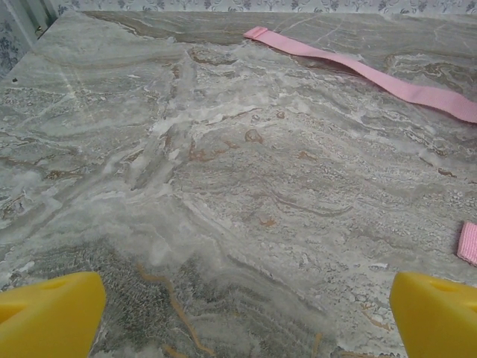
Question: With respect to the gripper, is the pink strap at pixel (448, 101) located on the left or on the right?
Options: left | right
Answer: right

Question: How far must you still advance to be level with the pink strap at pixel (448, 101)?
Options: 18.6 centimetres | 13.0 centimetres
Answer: 18.6 centimetres

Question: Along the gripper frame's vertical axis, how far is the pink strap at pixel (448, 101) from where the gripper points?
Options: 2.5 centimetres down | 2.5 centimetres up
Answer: 2.5 centimetres up

